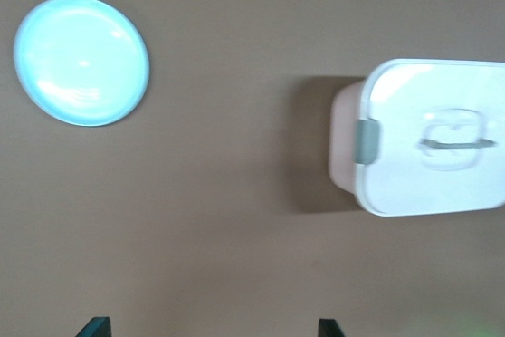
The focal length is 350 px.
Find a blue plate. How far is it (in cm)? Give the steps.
Position in the image: (81, 59)
Opposite edges: (14, 61), (148, 61)
Size in the image = 148 - 14 = 134 px
Physical size: about 19.2 cm
Depth = focal length * physical size / size in the image = 350 * 19.2 / 134 = 50.1 cm
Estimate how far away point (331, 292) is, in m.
0.749
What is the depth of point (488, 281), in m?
0.857
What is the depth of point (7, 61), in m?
0.521
